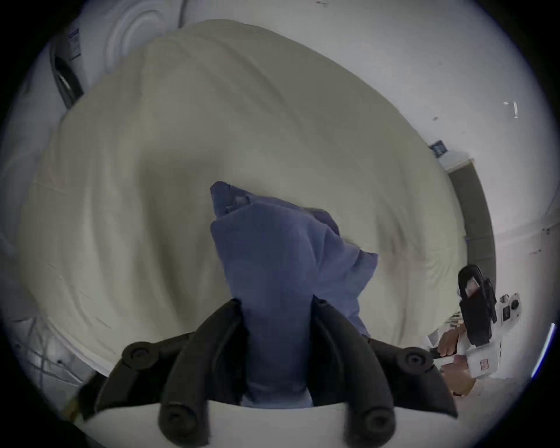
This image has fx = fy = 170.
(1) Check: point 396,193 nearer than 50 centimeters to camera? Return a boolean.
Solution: true
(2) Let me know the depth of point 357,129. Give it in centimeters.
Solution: Roughly 33 centimeters from the viewpoint.
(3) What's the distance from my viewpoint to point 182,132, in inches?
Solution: About 7 inches.
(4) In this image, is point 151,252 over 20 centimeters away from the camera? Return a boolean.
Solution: false
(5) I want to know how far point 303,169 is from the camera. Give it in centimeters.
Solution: About 23 centimeters.
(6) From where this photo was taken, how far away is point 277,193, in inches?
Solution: Its depth is about 8 inches.
